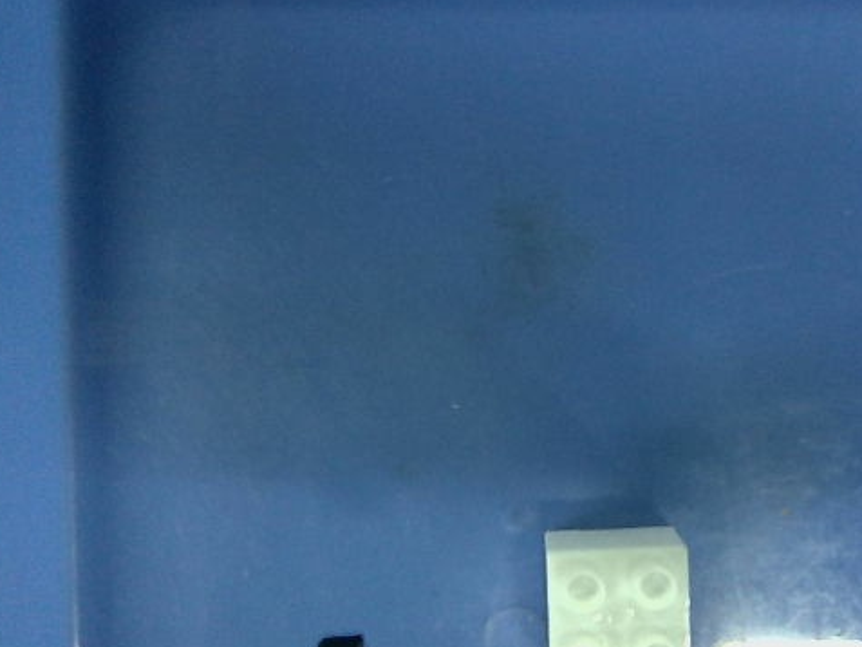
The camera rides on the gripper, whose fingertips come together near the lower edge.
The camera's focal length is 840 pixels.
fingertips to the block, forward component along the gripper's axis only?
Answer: 37mm
